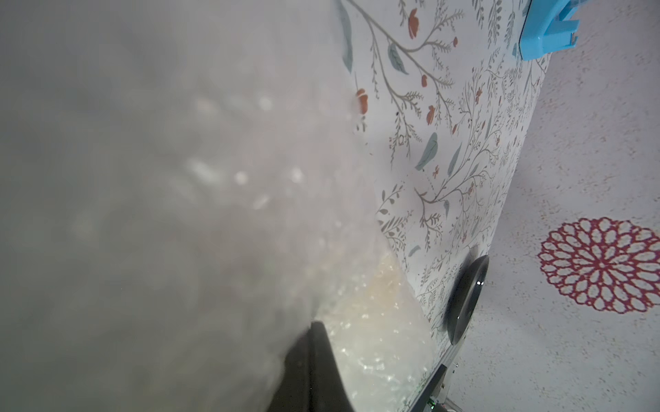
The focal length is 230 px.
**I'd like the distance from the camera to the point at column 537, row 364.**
The depth is 518 millimetres.

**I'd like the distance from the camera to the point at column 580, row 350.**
The depth is 467 millimetres.

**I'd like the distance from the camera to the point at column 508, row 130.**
The depth is 307 millimetres.

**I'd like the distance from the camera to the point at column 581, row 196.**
The depth is 441 millimetres.

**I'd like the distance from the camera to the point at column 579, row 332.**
The depth is 465 millimetres.

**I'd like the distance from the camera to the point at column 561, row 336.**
The depth is 483 millimetres.

